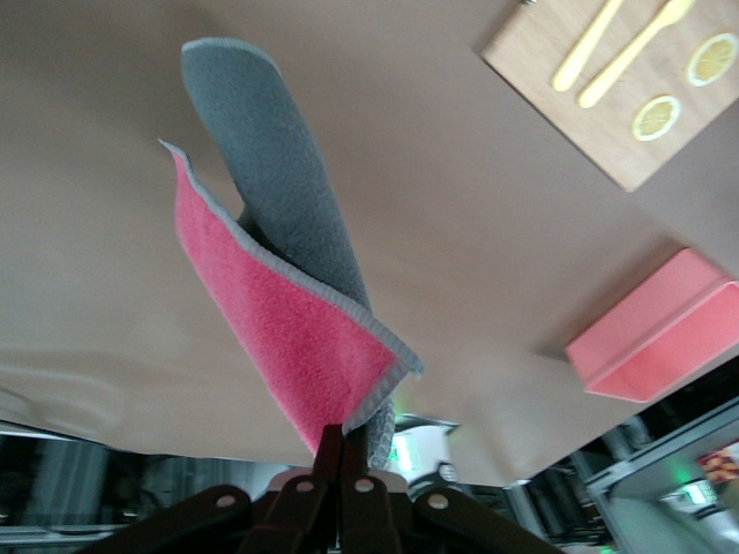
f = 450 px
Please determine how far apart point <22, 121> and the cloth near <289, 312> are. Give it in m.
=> About 0.414 m.
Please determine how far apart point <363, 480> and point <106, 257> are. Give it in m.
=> About 0.540 m.
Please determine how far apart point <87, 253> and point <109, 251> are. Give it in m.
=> About 0.025 m.
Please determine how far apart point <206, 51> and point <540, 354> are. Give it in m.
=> About 0.873 m.
